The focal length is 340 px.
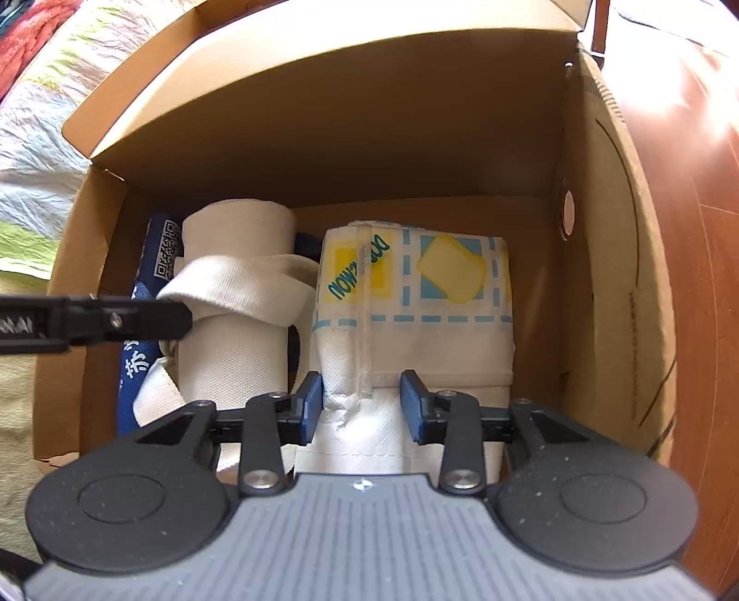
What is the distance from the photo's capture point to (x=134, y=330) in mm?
137

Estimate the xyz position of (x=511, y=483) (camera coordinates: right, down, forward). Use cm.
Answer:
(2.7, 3.4, 5.2)

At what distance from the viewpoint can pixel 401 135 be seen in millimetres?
177

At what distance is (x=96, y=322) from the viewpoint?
0.402 feet

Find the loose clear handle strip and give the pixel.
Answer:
(362, 323)

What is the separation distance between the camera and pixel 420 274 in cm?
15.9

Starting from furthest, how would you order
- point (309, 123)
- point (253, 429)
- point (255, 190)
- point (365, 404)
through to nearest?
point (255, 190) → point (309, 123) → point (365, 404) → point (253, 429)

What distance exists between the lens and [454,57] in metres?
0.13

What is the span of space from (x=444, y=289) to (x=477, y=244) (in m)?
0.03

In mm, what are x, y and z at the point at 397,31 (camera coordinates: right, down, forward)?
(16, -125, 125)

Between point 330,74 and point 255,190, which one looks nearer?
point 330,74

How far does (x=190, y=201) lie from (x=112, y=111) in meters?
0.10

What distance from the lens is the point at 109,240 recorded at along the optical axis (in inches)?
7.24

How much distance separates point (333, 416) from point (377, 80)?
0.518ft

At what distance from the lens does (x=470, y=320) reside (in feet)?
0.50

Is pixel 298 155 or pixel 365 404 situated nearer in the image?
pixel 365 404

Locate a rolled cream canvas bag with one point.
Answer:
(231,286)

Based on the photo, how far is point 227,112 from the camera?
0.541ft

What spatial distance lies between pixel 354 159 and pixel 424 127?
4.9 centimetres
